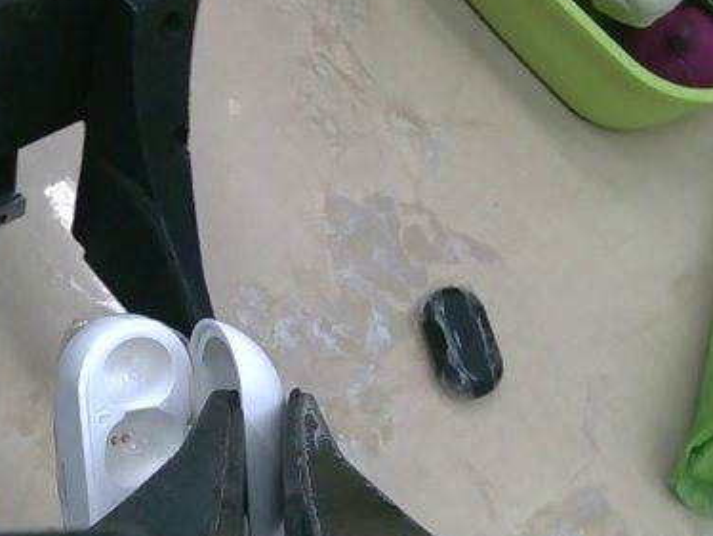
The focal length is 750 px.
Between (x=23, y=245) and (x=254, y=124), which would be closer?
(x=23, y=245)

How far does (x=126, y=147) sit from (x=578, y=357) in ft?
1.18

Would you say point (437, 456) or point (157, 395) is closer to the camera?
point (157, 395)

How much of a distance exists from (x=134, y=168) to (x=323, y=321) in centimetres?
25.4

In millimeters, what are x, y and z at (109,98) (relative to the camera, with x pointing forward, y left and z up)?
(191, 64, 44)

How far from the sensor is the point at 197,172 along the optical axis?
0.46 m

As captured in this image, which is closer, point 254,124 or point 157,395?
point 157,395

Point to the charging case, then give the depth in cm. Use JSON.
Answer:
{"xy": [126, 420], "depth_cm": 13.8}

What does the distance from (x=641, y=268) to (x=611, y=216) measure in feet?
0.13

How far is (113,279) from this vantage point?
0.23 m

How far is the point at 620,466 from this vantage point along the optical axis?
1.513 ft

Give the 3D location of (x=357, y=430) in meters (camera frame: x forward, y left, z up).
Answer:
(0.424, 0.000, -0.092)

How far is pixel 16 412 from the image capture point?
0.38 metres

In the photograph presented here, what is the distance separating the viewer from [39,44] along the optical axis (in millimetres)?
171

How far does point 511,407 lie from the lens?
1.495 feet

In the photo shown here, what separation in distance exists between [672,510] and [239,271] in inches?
11.61

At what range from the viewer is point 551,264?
50.1 cm

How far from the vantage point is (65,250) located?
414 mm
